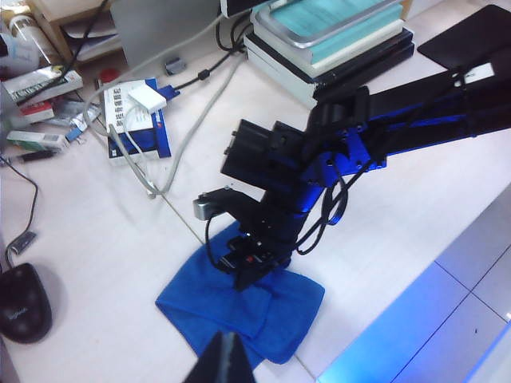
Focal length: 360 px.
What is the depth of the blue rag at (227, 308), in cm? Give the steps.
Actual size ≈ 19.3 cm
Opposite edges: (163, 289), (306, 331)
Apparent size = √((306 − 163)² + (331 − 289)²) = 149 px
Depth = focal length × actual size / apparent size = 360 × 19.3 / 149 = 46.6 cm
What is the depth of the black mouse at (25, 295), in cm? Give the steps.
Actual size ≈ 10.3 cm
Opposite edges: (25, 263), (25, 342)
Apparent size = 342 − 263 = 79 px
Depth = focal length × actual size / apparent size = 360 × 10.3 / 79 = 46.9 cm
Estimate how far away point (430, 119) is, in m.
0.282
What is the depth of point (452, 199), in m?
0.585
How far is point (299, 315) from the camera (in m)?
0.463
